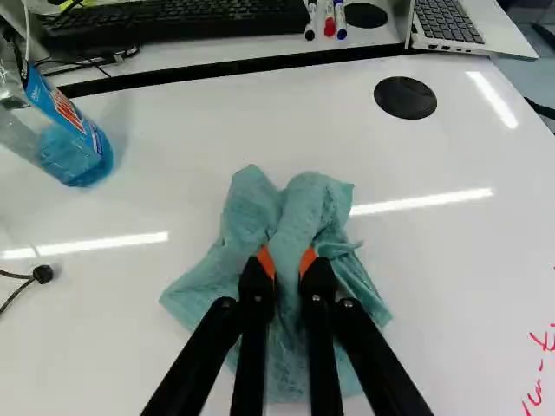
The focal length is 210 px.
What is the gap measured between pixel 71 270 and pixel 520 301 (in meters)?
0.446

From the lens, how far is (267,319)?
12.2 centimetres

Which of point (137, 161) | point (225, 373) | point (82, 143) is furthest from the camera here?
point (137, 161)

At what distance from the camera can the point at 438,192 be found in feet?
0.786

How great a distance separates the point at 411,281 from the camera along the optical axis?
20.1 centimetres

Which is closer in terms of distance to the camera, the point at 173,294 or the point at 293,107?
the point at 173,294

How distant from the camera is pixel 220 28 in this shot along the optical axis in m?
0.336

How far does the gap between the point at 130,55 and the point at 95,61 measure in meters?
0.053

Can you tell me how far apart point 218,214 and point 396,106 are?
0.933 feet

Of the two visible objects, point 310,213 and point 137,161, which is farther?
point 137,161

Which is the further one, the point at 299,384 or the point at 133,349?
the point at 133,349

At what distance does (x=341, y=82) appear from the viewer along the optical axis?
12.34 inches

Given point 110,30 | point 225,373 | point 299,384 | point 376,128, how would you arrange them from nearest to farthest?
1. point 299,384
2. point 225,373
3. point 376,128
4. point 110,30

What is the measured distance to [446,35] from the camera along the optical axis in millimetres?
331

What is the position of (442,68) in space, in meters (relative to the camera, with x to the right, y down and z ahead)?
(0.253, -0.239, 0.327)

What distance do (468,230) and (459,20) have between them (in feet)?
1.331

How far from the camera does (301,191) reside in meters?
0.170

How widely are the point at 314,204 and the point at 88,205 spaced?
25.9 cm

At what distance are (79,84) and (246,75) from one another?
0.260 m

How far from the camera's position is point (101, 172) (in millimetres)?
242

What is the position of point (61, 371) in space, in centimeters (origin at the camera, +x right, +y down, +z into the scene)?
(-19.5, 13.5, 17.0)

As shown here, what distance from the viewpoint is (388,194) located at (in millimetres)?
239

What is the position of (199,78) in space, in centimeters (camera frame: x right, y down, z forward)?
(-13.4, -21.4, 32.0)
